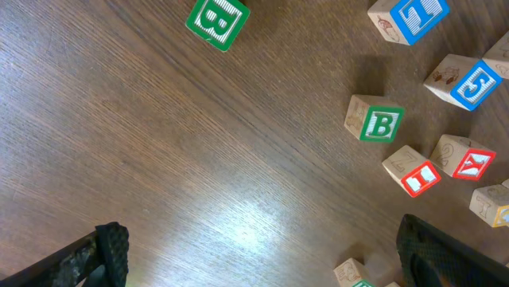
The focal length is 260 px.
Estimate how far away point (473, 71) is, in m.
0.188
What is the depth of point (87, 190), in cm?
23.8
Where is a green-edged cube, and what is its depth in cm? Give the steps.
Location: (374, 114)
Edge pixels: (348, 111), (398, 126)
Apparent size = √((398 - 348)² + (126 - 111)²) = 52 px
Real size ≈ 4.0 cm
Depth = focal length · real size / apparent size = 260 · 4.0 / 52 = 20.0 cm
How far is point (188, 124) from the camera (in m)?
0.218
